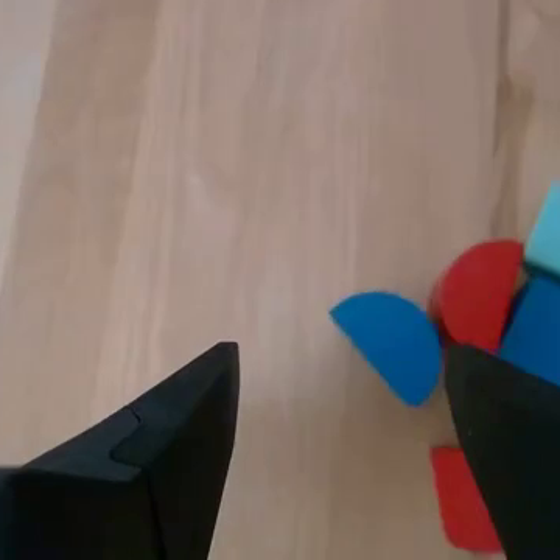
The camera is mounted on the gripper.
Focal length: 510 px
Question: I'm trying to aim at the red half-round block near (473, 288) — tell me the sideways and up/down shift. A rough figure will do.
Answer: Just 0.04 m right and 0.00 m up.

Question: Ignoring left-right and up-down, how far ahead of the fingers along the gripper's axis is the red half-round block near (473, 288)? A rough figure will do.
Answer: 0.04 m along the approach axis.

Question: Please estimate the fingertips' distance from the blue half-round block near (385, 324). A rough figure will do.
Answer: 0.05 m from the fingertips.

